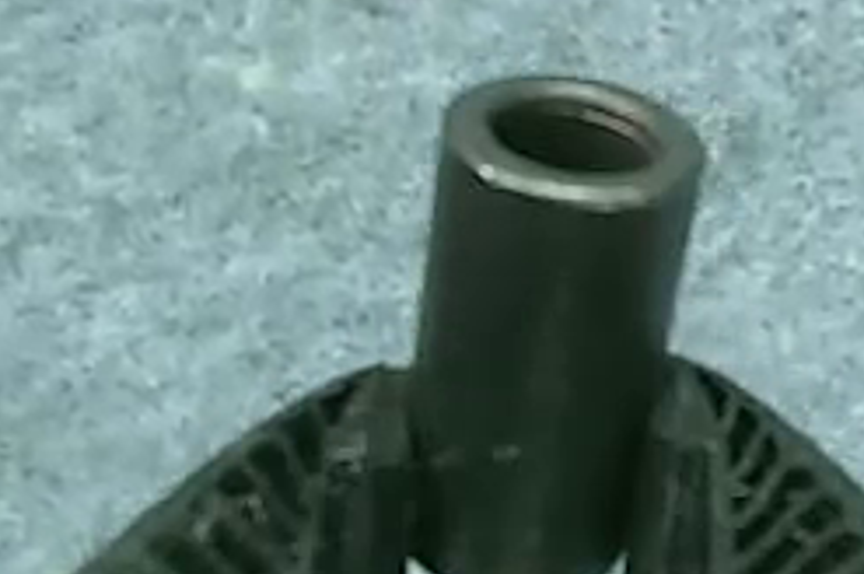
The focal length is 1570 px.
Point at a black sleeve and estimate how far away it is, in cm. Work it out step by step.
Location: (554, 306)
Edge pixels: (417, 323), (667, 354)
Size in the image = sqrt((667 - 417)**2 + (354 - 323)**2) = 252 px
Real size ~ 1.8 cm
Depth = focal length * real size / size in the image = 1570 * 1.8 / 252 = 11.2 cm
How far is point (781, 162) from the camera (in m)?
0.181
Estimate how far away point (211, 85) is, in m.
0.184
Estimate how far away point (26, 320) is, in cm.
17.9
